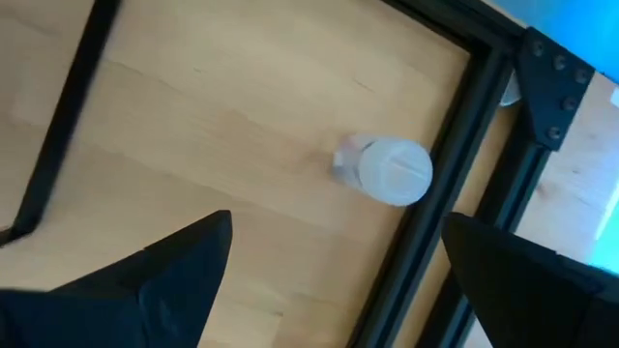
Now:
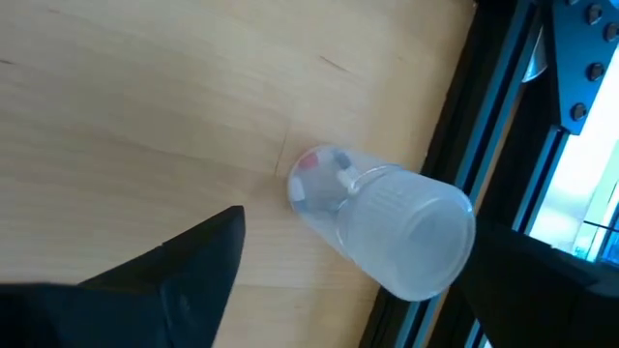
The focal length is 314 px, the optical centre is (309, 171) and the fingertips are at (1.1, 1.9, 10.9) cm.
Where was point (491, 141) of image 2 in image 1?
[474, 144]
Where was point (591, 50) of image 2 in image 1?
[560, 88]
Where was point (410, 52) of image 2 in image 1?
[415, 80]
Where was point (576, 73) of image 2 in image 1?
[548, 104]
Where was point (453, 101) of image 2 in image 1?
[448, 118]
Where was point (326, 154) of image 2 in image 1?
[355, 138]
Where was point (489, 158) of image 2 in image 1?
[472, 157]
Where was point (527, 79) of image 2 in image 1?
[503, 105]
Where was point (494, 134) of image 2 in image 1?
[476, 142]
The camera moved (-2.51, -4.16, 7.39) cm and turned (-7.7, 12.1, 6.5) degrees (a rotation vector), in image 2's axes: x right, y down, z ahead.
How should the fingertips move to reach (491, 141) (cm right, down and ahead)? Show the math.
In image 1: (474, 144)
Lens distortion: small
Corrected for the turn = (474, 144) rotated by (7.7, -12.1, -6.5) degrees = (394, 91)
Disparity in x = 394 - 491 = -97 px
Pixels from centre = 394 - 309 = 85 px
Depth = (focal length * move right - pixels from centre * move ahead) / disparity = (314 * (-2.51) - 85 * 7.39) / (-97) = (-788.14 - 628.15) / (-97) = -1416.29 / (-97) = 14.6 cm
Right of the camera = (x - centre x) * depth / focal length = (491 - 309) * 14.6 / 314 = 8.5 cm
Down from the camera = (y - centre y) * depth / focal length = (141 - 171) * 14.6 / 314 = -1.4 cm
Offset = (right, down, depth) - fingertips = (8.5, -1.4, 14.6) - (1.1, 1.9, 10.9) = (7.4, -3.3, 3.7) cm
Is that point where the fingertips would close? no
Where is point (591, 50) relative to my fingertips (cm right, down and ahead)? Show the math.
In image 1: (560, 88)
Lens distortion: small
Corrected for the turn = (560, 88) rotated by (7.7, -12.1, -6.5) degrees = (463, 32)
Disparity in x = 463 - 591 = -128 px
Pixels from centre = 463 - 309 = 154 px
Depth = (focal length * move right - pixels from centre * move ahead) / disparity = (314 * (-2.51) - 154 * 7.39) / (-128) = (-788.14 - 1138.06) / (-128) = -1926.2 / (-128) = 15.0 cm
Right of the camera ~ 13.6 cm
Down from the camera ~ -5.9 cm
Offset = (right, down, depth) - fingertips = (13.6, -5.9, 15.0) - (1.1, 1.9, 10.9) = (12.5, -7.8, 4.1) cm
Is that point where the fingertips would close? no
